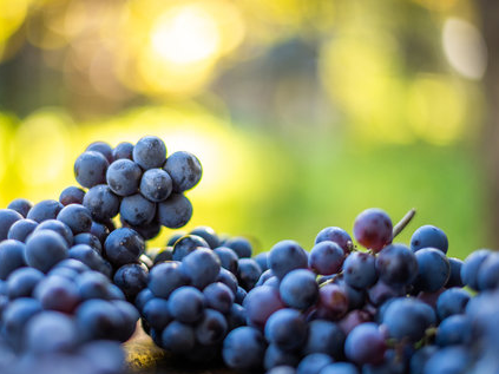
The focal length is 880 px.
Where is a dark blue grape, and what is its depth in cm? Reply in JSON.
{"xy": [50, 333], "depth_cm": 26.8}
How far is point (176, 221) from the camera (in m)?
0.362
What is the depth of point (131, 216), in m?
0.358
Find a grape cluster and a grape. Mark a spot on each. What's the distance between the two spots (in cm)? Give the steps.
Grape cluster: pixel (197, 293), depth ≈ 32.9 cm
Grape: pixel (244, 349), depth ≈ 32.3 cm
Difference in the image plane ≈ 2.6 cm
Depth difference = 32.9 - 32.3 = 0.6 cm
Distance = √(difference in the image plane² + depth difference²) = √(2.6² + 0.6²) = 2.7 cm
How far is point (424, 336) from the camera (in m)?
0.306
